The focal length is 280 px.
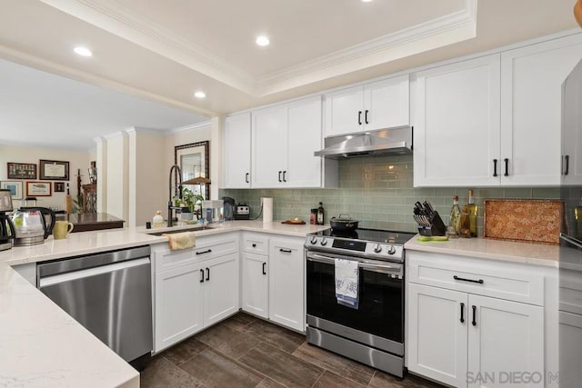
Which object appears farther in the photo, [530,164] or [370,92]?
[370,92]

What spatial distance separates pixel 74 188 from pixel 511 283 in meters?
10.2

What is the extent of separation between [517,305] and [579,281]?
45 centimetres

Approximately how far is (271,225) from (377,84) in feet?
5.67

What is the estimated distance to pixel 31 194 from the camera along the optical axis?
24.5 feet

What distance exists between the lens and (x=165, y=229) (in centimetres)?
269

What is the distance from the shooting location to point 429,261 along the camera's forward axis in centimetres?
190

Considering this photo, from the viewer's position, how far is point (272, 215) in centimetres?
346

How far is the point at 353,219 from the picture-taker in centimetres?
277

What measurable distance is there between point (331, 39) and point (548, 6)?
1.29 m

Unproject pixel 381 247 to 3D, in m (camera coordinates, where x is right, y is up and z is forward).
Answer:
(0.67, -0.40, 2.04)

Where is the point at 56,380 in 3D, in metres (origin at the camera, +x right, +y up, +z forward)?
(-0.45, -0.35, 0.53)

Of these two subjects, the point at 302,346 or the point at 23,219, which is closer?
the point at 23,219

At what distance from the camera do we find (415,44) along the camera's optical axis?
2.06m

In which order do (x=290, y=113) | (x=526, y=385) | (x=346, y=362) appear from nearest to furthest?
(x=526, y=385) → (x=346, y=362) → (x=290, y=113)

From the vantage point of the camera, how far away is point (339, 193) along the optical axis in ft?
9.88

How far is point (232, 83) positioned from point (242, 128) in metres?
0.77

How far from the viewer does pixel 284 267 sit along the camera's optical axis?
8.52 ft

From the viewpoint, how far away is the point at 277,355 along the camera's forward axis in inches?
88.7

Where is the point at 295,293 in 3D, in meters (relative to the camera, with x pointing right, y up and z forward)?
(0.04, -0.92, 2.54)

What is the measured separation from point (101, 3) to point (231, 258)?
2.20 m

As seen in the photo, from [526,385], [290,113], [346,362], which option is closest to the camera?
[526,385]

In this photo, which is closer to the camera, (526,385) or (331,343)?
(526,385)
